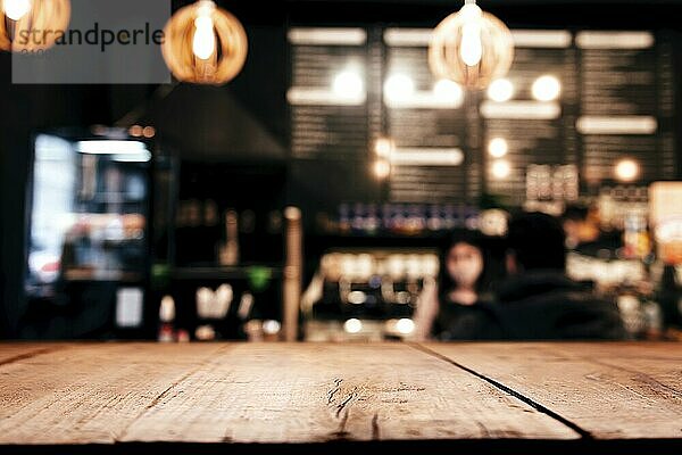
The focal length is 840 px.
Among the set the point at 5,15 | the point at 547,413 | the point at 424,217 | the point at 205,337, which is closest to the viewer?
the point at 547,413

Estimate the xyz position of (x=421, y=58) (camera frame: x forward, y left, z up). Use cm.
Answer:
(513, -49, 104)

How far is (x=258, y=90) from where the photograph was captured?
199 inches

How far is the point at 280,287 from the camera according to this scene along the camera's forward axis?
443 centimetres

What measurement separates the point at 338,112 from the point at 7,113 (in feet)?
6.21

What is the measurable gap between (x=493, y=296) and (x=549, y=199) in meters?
2.10

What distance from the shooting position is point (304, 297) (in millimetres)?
4789

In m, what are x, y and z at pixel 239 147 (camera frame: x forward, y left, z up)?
(4.70, 0.57, 0.45)

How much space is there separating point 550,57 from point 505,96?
38 centimetres

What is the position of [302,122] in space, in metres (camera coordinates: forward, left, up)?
(5.10, 0.23, 0.64)

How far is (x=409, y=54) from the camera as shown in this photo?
5137mm

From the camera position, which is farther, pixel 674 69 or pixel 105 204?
pixel 674 69

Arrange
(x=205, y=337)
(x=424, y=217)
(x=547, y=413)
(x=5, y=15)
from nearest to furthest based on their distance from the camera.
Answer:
(x=547, y=413)
(x=5, y=15)
(x=205, y=337)
(x=424, y=217)

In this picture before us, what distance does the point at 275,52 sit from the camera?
508cm

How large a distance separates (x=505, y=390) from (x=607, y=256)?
167 inches

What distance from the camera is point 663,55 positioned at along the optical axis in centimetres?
523

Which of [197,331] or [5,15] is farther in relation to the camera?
[197,331]

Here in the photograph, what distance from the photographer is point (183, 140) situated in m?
4.73

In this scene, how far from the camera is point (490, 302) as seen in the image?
10.3 feet

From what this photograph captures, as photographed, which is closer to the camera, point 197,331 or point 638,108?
point 197,331

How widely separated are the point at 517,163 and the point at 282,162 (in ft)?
4.97

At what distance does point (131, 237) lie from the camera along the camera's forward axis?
169 inches

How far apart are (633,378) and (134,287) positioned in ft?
11.1
